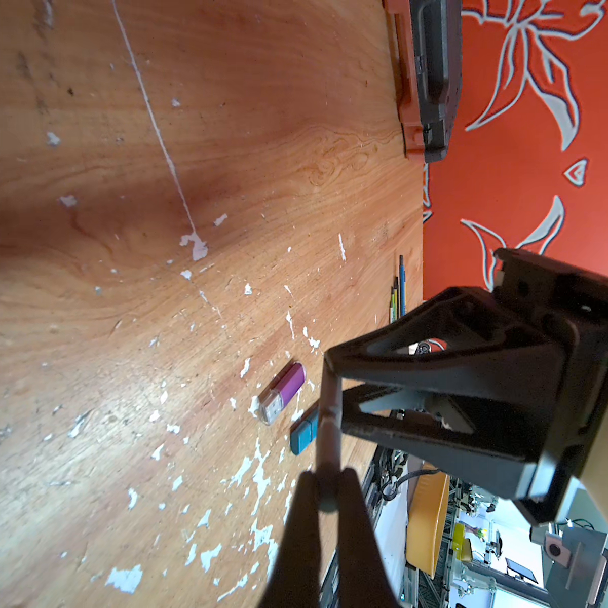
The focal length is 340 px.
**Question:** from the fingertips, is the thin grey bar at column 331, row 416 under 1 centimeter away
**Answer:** No

